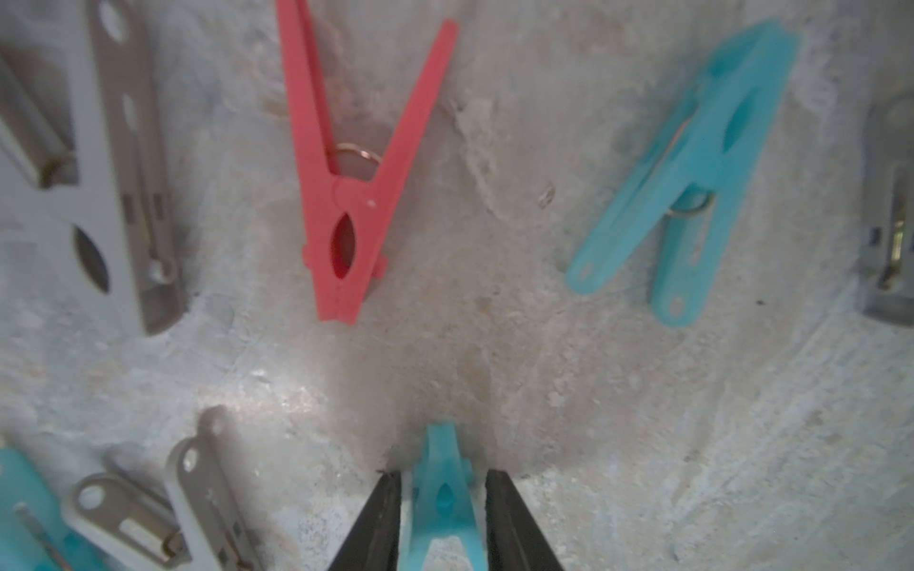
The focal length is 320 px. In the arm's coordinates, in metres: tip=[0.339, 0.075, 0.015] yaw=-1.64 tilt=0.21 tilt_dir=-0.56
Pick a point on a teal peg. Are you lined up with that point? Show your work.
Teal peg: at (445, 498)
Spot straight below the gripper: (445, 485)
Offset right in the image ≈ -0.001 m
Offset up in the image ≈ 0.006 m, after correcting for the viewing angle (in raw pixels, the point is below the landing spot)
Image right, in the arm's axes = (cos(yaw), sin(yaw)) = (cos(-1.64), sin(-1.64)) = (-0.069, -0.998)
Image up, in the arm's axes = (-sin(yaw), cos(yaw)) = (0.998, -0.069)
Move = offset right · image right + offset up · image up = -0.001 · (-0.069, -0.998) + 0.006 · (0.998, -0.069) = (0.006, 0.001) m
New position = tip + move = (0.339, 0.075) + (0.006, 0.001) = (0.345, 0.076) m
Distance to move = √(0.006² + 0.001²) = 0.006 m
Lined up (within 0.02 m)? 0.006 < 0.02, so yes
